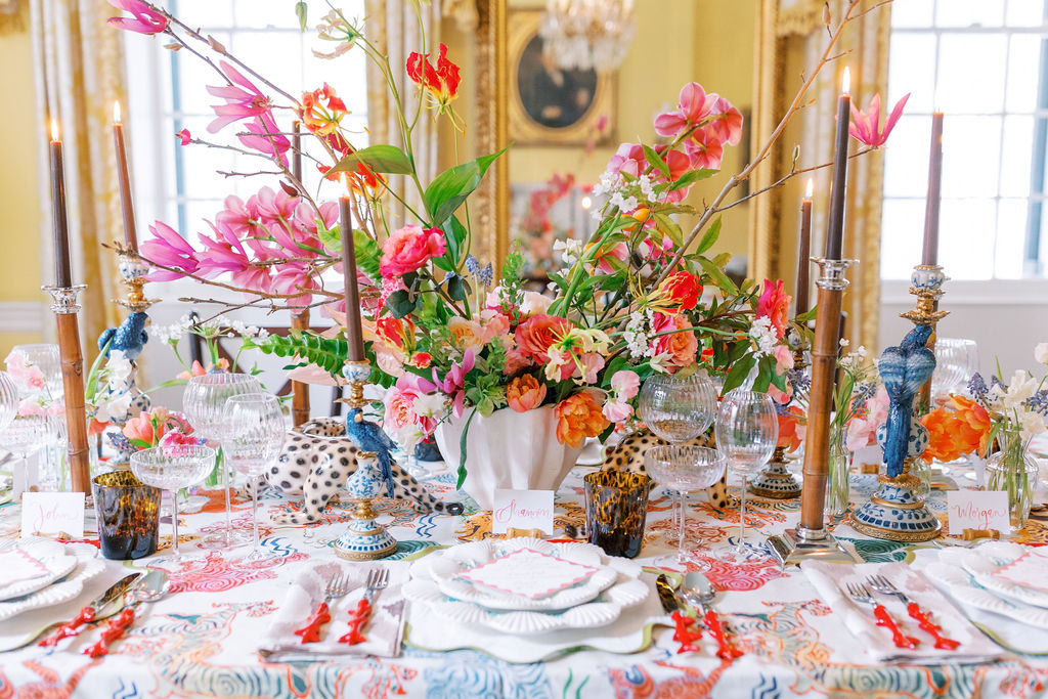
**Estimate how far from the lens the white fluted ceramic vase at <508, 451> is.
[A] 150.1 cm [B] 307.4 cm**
A

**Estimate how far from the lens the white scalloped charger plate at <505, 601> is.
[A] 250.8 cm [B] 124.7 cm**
B

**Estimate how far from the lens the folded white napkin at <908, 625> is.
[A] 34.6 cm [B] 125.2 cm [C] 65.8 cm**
B

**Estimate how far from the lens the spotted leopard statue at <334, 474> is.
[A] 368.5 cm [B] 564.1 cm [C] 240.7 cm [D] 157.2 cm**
D

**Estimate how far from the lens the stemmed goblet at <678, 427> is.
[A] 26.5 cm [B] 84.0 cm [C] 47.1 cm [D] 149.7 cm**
D

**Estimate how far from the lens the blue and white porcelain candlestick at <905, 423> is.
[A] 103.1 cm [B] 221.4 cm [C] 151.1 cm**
C

